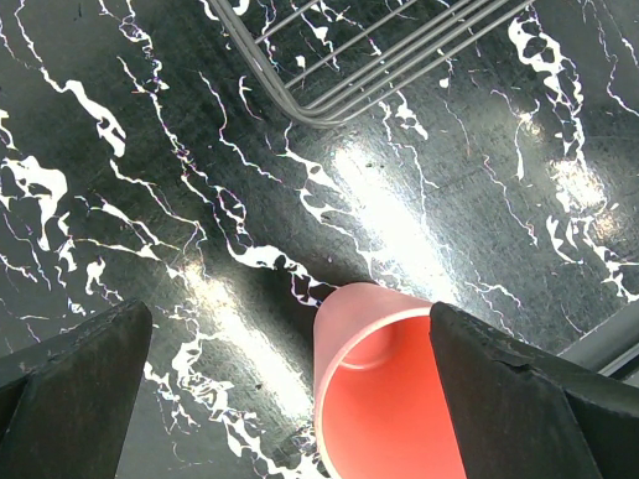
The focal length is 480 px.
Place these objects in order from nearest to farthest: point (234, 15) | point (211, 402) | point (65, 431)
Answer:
point (65, 431)
point (234, 15)
point (211, 402)

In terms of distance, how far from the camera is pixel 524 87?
312 mm

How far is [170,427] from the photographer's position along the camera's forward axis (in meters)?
0.305

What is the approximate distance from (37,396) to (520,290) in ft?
0.998

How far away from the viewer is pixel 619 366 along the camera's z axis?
348 mm

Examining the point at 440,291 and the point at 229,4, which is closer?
the point at 229,4

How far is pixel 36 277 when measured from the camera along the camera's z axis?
0.287 m

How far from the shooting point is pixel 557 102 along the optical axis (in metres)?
0.315

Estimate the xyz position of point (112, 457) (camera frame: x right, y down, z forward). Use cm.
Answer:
(-5.2, 5.4, 11.6)

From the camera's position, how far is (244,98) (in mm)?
292

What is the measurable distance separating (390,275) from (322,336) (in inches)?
3.63

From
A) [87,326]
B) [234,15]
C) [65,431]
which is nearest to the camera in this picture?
[65,431]

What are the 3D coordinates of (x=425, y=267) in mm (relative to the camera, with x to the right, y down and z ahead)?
(68, 19, 315)

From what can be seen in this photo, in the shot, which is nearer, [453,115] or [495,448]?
[495,448]

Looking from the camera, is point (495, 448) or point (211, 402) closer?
point (495, 448)

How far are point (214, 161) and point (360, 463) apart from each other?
7.36 inches

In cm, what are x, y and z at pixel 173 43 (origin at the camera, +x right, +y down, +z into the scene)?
(-8.6, -11.6, 28.4)

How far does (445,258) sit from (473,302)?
0.036 meters

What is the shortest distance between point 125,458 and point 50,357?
253mm

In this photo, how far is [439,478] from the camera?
20.8 centimetres

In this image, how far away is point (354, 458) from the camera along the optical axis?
21.0 centimetres

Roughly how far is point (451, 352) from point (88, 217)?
23.9 centimetres

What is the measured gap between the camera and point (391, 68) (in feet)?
0.986
